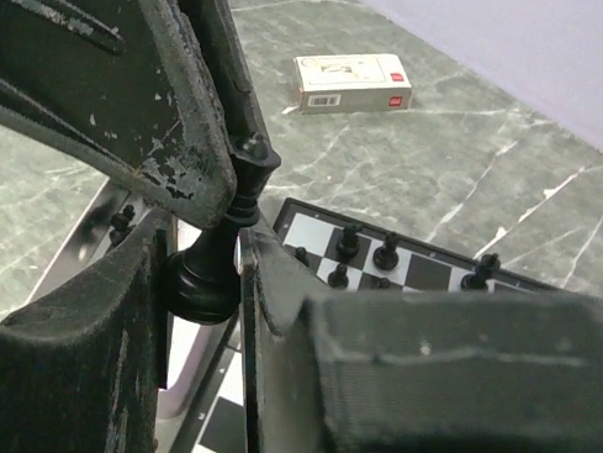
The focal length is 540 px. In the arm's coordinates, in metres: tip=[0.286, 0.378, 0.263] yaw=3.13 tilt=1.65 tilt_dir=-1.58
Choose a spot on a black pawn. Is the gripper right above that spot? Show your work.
Black pawn: at (386, 258)
Going straight down, the gripper lands at: (211, 221)
Error right in the image ≈ 0.128 m
Error up in the image ≈ 0.139 m (measured parallel to the ground, though from here the point appears below the landing spot)
Image right, in the arm's axes = (cos(yaw), sin(yaw)) = (cos(3.13), sin(3.13)) = (-1.000, 0.012)
Image up, in the arm's axes = (-sin(yaw), cos(yaw)) = (-0.012, -1.000)
Move = error right × image right + error up × image up = 0.128 × (-1.000, 0.012) + 0.139 × (-0.012, -1.000) = (-0.130, -0.137) m
New position = tip + move = (0.286, 0.378) + (-0.130, -0.137) = (0.156, 0.241) m
Length of the move = √((-0.130)² + (-0.137)²) = 0.189 m
Lined up (within 0.02 m)? 0.189 ≥ 0.02, so no
